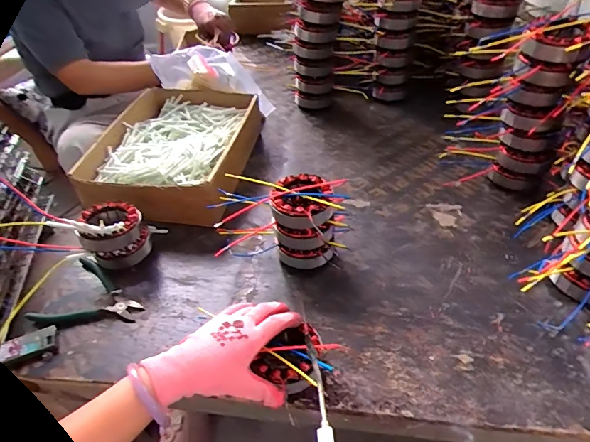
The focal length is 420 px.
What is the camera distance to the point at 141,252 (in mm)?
643

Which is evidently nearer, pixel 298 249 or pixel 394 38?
pixel 298 249

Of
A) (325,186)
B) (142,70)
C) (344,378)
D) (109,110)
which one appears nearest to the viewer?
(344,378)

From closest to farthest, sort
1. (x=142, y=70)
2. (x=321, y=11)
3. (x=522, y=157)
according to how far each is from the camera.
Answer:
(x=522, y=157) → (x=321, y=11) → (x=142, y=70)

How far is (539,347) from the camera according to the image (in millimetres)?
510

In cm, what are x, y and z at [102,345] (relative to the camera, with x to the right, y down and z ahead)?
(-25.5, 16.4, 56.0)

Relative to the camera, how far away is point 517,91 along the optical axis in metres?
0.625

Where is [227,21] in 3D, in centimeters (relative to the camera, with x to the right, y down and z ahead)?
(-17.5, -51.8, 110.4)

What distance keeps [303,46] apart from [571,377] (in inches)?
29.18

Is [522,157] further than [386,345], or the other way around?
[522,157]

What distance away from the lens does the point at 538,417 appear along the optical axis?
45.1 centimetres

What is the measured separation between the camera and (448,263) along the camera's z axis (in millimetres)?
618

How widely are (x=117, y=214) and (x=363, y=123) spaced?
1.847 feet

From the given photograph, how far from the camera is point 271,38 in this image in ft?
4.320

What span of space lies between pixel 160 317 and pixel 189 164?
0.850ft

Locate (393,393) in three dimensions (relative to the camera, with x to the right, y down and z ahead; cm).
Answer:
(11.2, 19.6, 48.2)

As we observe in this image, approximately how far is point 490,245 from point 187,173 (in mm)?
489

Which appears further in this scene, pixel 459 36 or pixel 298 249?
pixel 459 36

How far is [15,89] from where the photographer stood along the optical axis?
1.260 meters

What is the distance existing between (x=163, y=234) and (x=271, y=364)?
32.4cm

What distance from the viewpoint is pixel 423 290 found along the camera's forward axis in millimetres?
586

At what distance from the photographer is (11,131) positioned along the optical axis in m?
1.415

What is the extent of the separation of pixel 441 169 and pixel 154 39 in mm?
1740
